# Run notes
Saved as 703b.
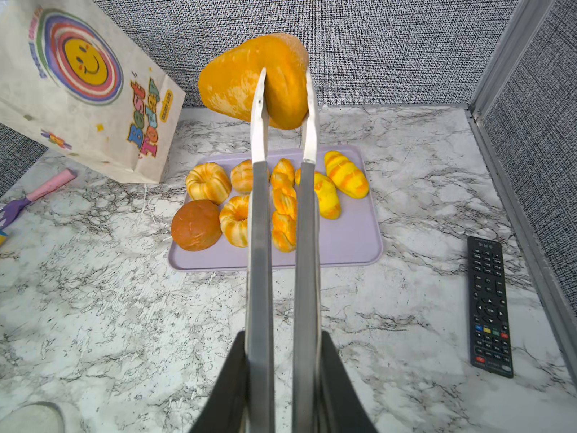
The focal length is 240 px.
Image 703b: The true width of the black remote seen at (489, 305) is 50 millimeters.
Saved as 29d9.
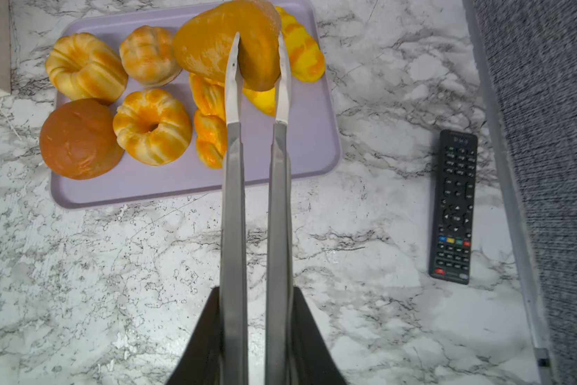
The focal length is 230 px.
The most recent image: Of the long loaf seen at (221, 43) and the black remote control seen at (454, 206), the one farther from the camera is the black remote control.
